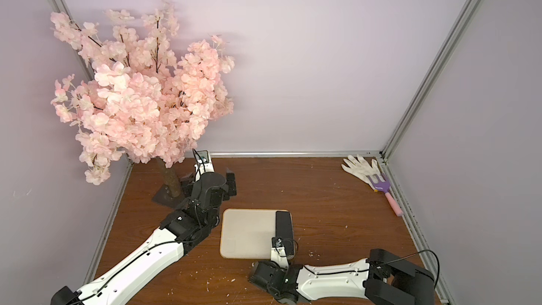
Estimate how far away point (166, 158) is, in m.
0.83
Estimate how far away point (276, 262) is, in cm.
78.8
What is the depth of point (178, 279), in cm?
87.9
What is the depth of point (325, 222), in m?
1.02
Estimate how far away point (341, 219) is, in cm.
102.4
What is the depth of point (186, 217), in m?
0.56
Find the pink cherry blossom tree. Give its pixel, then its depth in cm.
(141, 89), 55.8 cm
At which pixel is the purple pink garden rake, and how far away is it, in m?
(383, 185), 1.111 m
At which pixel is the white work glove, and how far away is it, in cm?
(358, 168), 117.9 cm
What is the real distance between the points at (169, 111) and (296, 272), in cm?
53.2
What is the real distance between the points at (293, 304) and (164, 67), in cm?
73.8
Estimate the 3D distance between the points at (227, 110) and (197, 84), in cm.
17.3
